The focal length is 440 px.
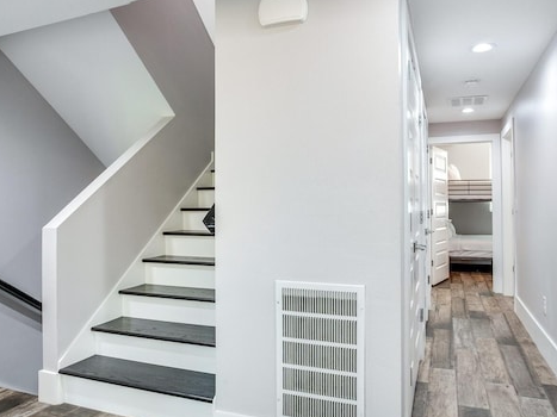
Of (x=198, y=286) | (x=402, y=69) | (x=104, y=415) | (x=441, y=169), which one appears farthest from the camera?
(x=441, y=169)

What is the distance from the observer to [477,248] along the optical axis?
7812 mm

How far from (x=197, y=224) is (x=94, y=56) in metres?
1.39

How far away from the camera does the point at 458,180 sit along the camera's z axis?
27.0 ft

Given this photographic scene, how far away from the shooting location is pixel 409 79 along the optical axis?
231 cm

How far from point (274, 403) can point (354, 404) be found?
1.15 ft

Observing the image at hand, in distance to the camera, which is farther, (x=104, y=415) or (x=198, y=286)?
(x=198, y=286)

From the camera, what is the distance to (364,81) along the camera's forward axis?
176cm

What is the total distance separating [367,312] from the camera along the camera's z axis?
1.77 m

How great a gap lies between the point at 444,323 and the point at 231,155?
316 cm

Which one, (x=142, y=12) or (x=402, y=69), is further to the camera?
(x=142, y=12)

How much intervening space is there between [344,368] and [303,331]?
8.6 inches

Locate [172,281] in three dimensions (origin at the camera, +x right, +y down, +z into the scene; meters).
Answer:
(-0.71, 0.49, 2.96)

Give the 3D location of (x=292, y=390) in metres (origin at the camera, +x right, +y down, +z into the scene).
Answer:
(0.06, 0.77, 1.88)

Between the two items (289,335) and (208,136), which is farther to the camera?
(208,136)

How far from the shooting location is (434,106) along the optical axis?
16.4 feet

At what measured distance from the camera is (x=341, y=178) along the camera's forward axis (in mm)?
1804

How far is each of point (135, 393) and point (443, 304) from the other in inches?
151

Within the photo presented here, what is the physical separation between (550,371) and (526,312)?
3.66 ft

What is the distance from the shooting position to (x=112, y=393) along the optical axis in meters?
2.30

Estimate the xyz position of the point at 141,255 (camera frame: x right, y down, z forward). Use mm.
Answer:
(-932, 320, 3020)

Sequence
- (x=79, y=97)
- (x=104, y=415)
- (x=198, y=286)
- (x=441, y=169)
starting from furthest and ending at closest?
(x=441, y=169) → (x=79, y=97) → (x=198, y=286) → (x=104, y=415)

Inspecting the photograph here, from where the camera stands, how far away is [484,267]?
7.91 m
